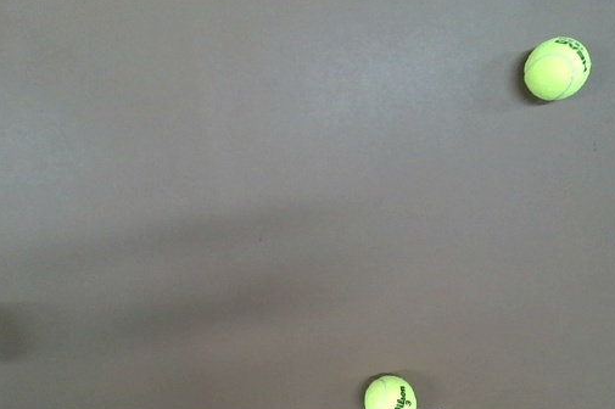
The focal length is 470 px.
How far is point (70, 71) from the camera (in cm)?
57.1
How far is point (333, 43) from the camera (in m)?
0.559
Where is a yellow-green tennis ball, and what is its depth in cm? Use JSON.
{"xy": [557, 68], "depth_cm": 51.0}
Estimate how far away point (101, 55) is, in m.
0.566
